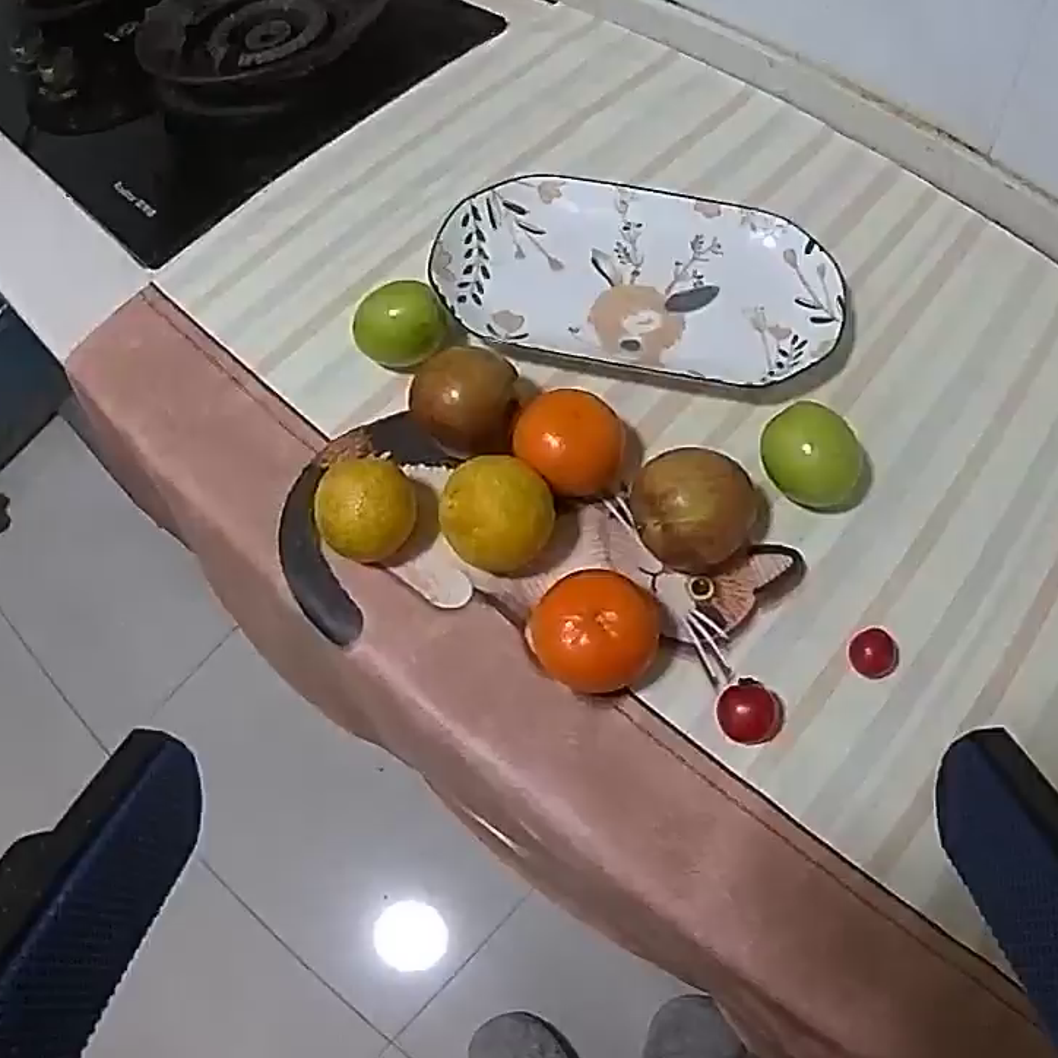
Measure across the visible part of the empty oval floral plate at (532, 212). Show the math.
Physical size: about 28.9 cm
Opposite edges: (431, 249), (852, 320)
Size in pixels = sqrt((852 - 431)^2 + (320 - 249)^2) = 427 px
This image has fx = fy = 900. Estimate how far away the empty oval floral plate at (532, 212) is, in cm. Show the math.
Distance = focal length * physical size / size in pixels = 900 * 28.9 / 427 = 60.9 cm
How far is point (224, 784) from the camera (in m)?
1.199
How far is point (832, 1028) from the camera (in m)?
0.388
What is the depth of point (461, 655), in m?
0.489
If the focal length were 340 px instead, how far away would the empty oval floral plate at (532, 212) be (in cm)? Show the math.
Distance = focal length * physical size / size in pixels = 340 * 28.9 / 427 = 23.0 cm
